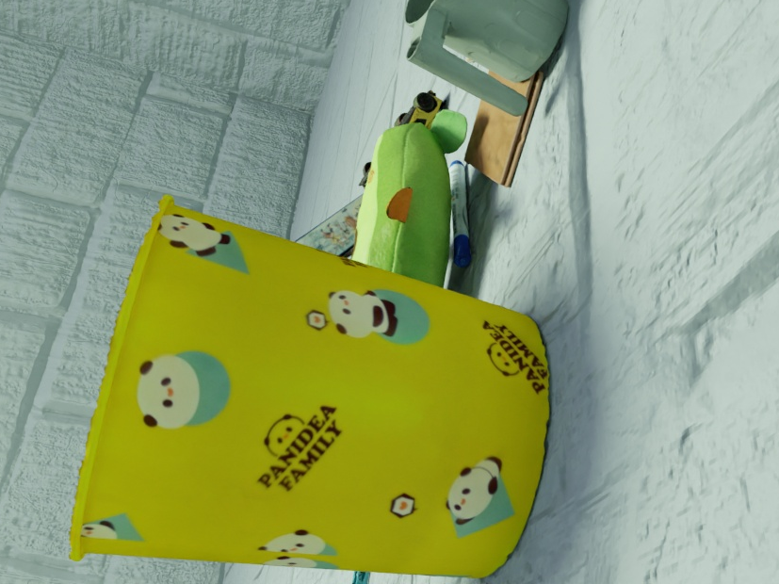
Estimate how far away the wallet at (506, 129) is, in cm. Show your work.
Opposite edges: (540, 72), (504, 186)
True size across the view ≈ 10.4 cm
Apparent size = sqrt((540 - 504)^2 + (186 - 72)^2) = 120 px
Focal length ≈ 860 px
Distance from the camera = focal length * true size / apparent size = 860 * 10.4 / 120 = 74.5 cm
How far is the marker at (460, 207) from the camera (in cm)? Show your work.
Opposite edges: (457, 160), (463, 268)
True size across the view ≈ 10.3 cm
Apparent size = sqrt((463 - 457)^2 + (268 - 160)^2) = 108 px
Distance from the camera = focal length * true size / apparent size = 860 * 10.3 / 108 = 82.0 cm
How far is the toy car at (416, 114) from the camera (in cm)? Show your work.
Opposite edges: (438, 96), (359, 185)
True size across the view ≈ 14.1 cm
Apparent size = sqrt((438 - 359)^2 + (185 - 96)^2) = 119 px
Distance from the camera = focal length * true size / apparent size = 860 * 14.1 / 119 = 101.9 cm
